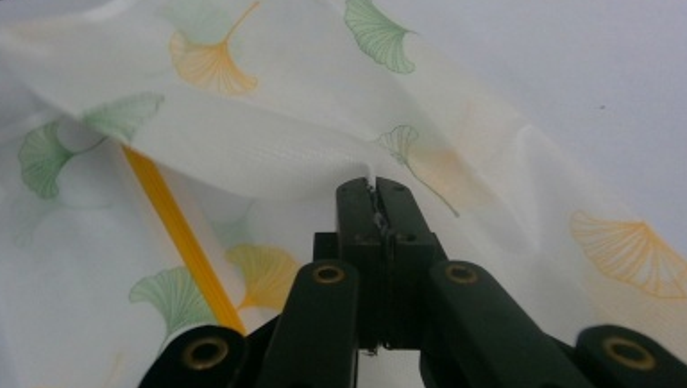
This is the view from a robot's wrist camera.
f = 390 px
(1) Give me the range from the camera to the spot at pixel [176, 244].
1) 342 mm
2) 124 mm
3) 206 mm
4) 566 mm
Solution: 3) 206 mm
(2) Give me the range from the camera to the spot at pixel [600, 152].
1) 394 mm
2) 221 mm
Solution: 2) 221 mm
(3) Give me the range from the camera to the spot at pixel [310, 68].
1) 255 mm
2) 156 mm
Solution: 1) 255 mm
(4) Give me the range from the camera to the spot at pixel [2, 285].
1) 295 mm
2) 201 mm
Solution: 2) 201 mm
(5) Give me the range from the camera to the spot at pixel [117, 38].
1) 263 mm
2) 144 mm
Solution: 1) 263 mm
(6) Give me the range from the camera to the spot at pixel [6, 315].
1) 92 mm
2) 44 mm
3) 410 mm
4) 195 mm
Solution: 4) 195 mm
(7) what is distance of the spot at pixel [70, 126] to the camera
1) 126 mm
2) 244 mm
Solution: 2) 244 mm
